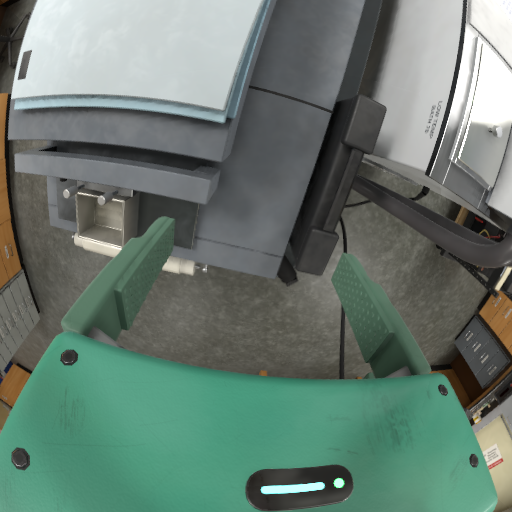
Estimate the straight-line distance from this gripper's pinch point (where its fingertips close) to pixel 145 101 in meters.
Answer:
0.31

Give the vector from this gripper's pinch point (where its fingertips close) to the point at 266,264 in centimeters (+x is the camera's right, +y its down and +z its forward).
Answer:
(2.5, 2.4, 46.1)

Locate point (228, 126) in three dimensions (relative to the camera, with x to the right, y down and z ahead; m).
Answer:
(-0.041, -0.195, 0.326)

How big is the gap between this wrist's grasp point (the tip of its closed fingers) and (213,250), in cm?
45.3

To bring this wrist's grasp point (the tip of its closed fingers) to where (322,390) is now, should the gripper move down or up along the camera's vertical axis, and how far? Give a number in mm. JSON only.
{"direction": "down", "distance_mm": 32}

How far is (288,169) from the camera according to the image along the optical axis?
1.610 feet

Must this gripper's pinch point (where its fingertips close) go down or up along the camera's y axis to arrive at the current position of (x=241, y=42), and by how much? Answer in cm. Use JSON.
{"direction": "up", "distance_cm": 28.6}

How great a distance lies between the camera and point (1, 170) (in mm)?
974

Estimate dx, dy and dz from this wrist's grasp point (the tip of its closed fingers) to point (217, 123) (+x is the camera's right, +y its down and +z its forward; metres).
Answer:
(-0.060, -0.197, 0.177)

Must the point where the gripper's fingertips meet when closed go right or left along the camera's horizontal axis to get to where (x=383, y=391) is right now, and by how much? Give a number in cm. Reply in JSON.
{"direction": "right", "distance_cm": 2.9}

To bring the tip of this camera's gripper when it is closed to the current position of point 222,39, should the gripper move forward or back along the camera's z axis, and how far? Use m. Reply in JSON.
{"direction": "forward", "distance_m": 0.086}

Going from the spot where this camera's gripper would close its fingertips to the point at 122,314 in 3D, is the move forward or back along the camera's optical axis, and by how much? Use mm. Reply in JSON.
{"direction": "back", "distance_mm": 66}

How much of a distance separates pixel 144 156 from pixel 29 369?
5.09m

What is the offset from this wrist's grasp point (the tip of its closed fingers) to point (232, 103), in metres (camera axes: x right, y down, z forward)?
(-0.036, -0.218, 0.153)

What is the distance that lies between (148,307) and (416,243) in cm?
209.6

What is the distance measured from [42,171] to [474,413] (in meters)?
3.75

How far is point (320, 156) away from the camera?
522 millimetres

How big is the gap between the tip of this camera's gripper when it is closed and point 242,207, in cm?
40.3

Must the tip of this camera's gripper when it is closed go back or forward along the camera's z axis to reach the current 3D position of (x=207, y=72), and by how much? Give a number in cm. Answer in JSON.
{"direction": "forward", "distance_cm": 11.1}

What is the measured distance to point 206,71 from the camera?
0.26 meters
